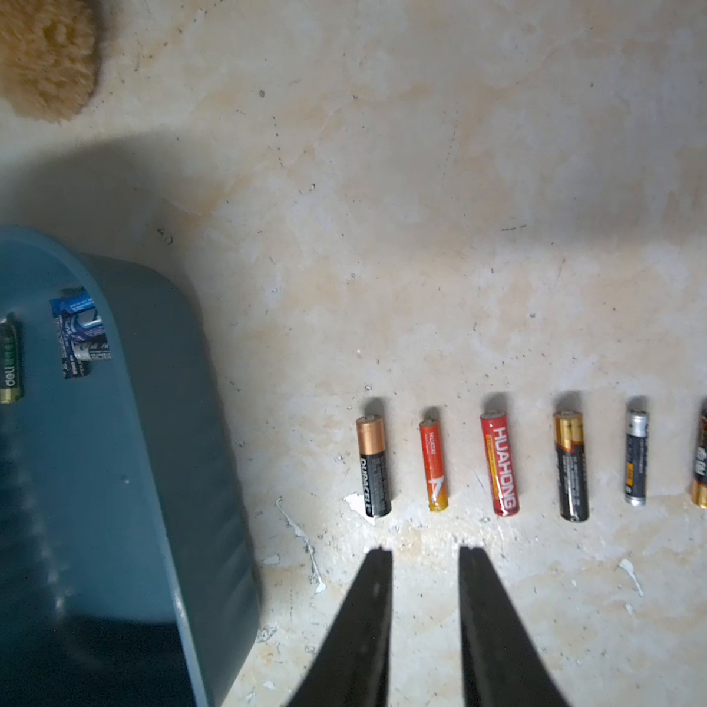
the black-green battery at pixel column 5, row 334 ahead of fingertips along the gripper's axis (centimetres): 14.2
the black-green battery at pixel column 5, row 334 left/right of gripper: left
